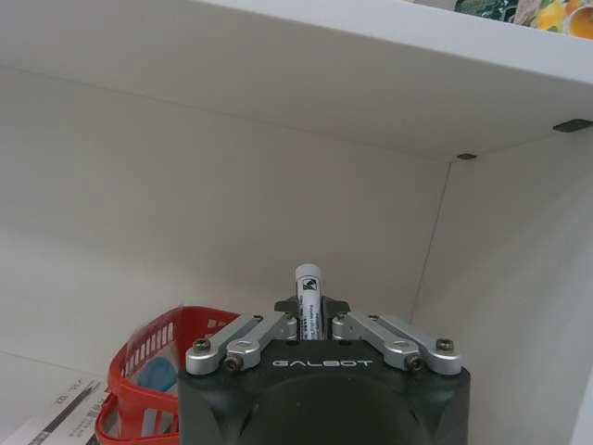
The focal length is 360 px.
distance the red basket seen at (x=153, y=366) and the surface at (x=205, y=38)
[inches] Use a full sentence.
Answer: Measured in 3D, the distance from the red basket seen at (x=153, y=366) to the surface at (x=205, y=38) is 10.4 inches.
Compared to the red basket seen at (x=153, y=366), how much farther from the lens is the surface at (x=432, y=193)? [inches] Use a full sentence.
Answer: The depth of the surface at (x=432, y=193) exceeds that of the red basket seen at (x=153, y=366) by 3.0 inches.
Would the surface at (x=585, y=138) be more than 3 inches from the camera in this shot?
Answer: yes
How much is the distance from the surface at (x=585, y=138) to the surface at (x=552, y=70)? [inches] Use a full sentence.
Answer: The surface at (x=585, y=138) and the surface at (x=552, y=70) are 2.7 inches apart.
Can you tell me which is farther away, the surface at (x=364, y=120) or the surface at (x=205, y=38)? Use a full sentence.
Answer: Looking at the surface at (x=364, y=120) and the surface at (x=205, y=38), the one further back is the surface at (x=364, y=120).
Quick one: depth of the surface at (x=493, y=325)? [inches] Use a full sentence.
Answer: The z-distance from the camera to the surface at (x=493, y=325) is 9.6 inches.
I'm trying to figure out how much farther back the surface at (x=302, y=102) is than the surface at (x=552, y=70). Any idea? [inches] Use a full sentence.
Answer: Along the depth axis, the surface at (x=302, y=102) lies beyond the surface at (x=552, y=70) by 5.0 inches.
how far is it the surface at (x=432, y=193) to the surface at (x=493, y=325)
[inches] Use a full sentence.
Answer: The surface at (x=493, y=325) lies at a distance from the surface at (x=432, y=193) of about 7.1 inches.
